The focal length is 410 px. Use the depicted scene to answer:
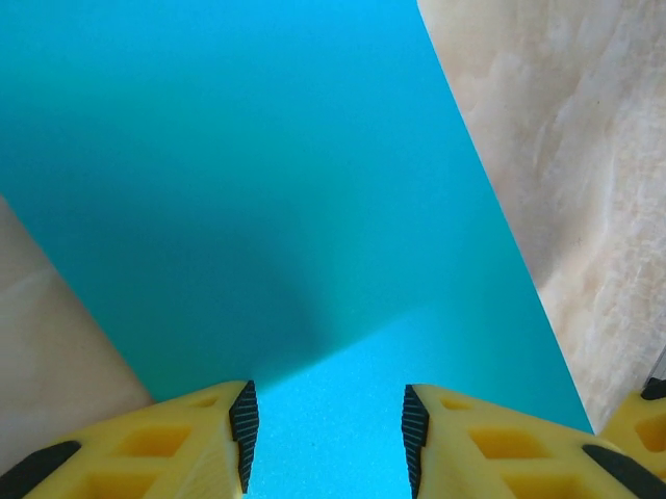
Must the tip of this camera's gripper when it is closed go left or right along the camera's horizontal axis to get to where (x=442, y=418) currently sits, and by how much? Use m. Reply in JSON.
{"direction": "right", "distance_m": 0.020}

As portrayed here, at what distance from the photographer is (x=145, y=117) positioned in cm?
7.0

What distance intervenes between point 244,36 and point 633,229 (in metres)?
0.277

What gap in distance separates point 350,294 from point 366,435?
45 millimetres

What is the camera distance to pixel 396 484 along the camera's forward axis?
0.433 ft

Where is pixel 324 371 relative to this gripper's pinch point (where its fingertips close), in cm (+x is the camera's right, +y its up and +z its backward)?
(-0.1, 0.4, -1.0)

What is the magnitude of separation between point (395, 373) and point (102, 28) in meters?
0.108

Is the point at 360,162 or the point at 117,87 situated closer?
the point at 117,87

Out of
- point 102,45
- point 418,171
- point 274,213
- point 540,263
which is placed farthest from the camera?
point 540,263

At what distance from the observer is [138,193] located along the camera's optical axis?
0.234ft

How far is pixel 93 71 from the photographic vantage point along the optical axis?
0.214 feet

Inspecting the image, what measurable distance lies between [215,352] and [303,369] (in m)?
0.024

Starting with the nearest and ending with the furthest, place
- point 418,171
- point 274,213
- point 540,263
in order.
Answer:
point 274,213, point 418,171, point 540,263

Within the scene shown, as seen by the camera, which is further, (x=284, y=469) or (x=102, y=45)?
(x=284, y=469)

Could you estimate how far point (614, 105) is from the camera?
201 mm

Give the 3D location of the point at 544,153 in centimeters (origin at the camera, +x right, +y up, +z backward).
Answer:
(8.8, 4.0, -16.4)

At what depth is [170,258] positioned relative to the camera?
0.252 feet

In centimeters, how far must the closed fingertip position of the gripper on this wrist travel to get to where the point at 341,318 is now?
2.1

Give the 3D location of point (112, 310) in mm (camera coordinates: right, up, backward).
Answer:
(-38, -10, -73)

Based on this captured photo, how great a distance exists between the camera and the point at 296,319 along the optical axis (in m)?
0.096

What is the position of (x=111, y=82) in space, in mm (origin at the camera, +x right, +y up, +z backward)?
(-35, 28, -67)

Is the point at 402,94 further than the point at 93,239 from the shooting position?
Yes

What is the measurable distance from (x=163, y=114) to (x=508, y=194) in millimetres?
126

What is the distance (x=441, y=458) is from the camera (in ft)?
0.228

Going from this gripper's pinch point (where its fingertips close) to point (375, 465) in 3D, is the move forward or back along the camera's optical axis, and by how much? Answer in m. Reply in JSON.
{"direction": "forward", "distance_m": 0.031}

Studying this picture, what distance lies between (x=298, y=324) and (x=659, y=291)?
0.360m

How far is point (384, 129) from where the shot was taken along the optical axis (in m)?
0.103
